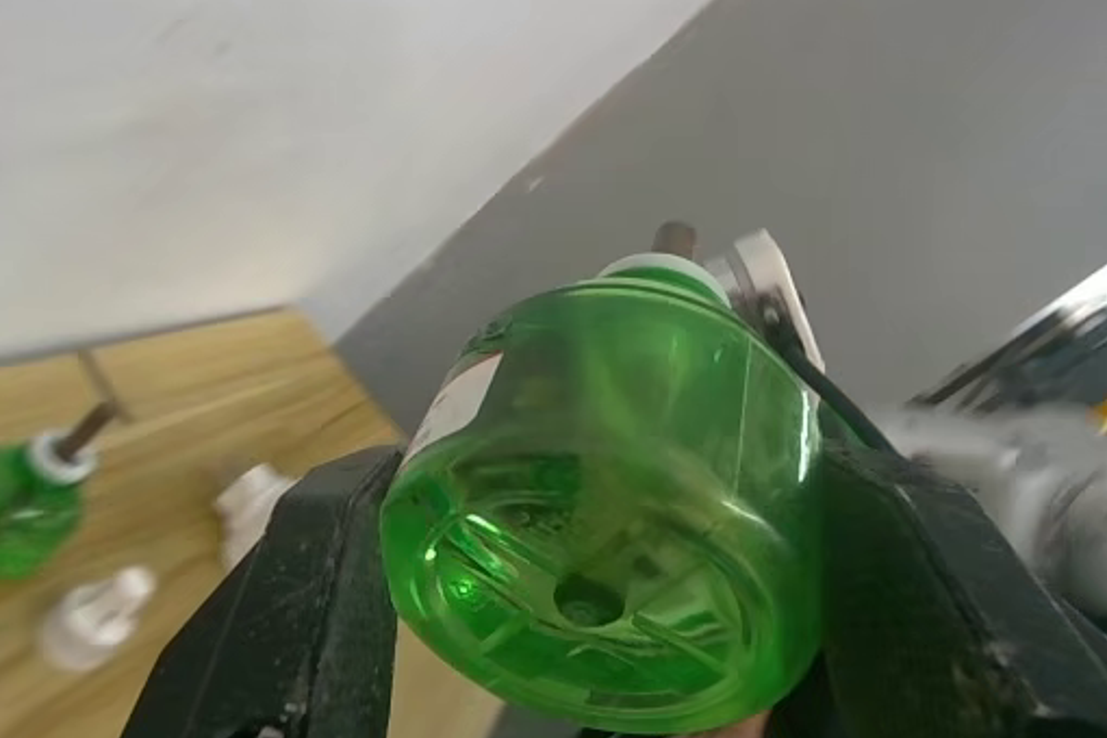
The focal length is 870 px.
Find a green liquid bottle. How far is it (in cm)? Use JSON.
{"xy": [600, 519], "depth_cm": 8.0}
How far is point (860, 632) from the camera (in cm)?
7.9
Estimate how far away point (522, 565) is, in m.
0.087
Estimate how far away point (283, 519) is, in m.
0.078
